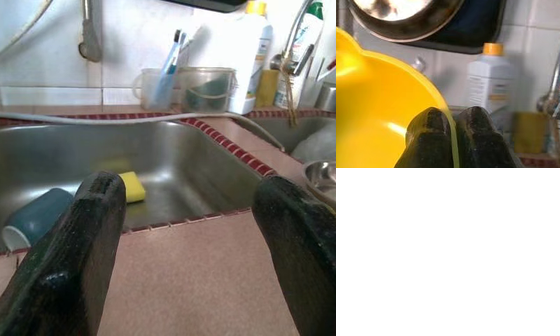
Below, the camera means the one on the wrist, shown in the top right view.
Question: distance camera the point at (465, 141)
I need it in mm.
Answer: ~77 mm

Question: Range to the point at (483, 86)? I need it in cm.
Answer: ~53.7 cm

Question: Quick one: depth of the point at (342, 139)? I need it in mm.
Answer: ~154 mm

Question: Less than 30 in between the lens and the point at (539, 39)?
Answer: Yes

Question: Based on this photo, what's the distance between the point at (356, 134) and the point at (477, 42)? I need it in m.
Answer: ~0.460 m

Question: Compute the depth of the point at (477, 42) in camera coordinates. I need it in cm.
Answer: ~58.5 cm

